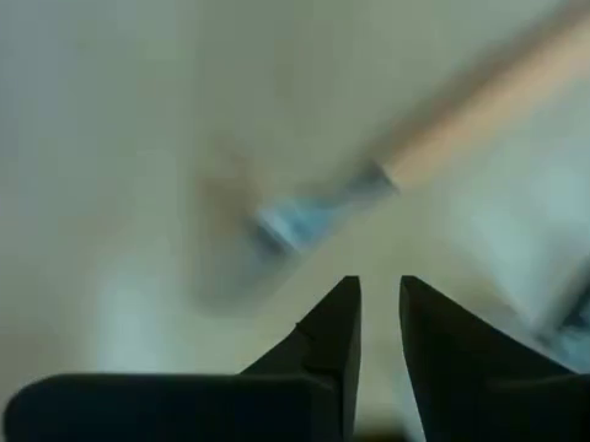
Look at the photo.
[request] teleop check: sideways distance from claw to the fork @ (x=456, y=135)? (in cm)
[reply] Right by 4.0 centimeters
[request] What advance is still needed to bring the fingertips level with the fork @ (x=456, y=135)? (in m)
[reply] 0.073 meters
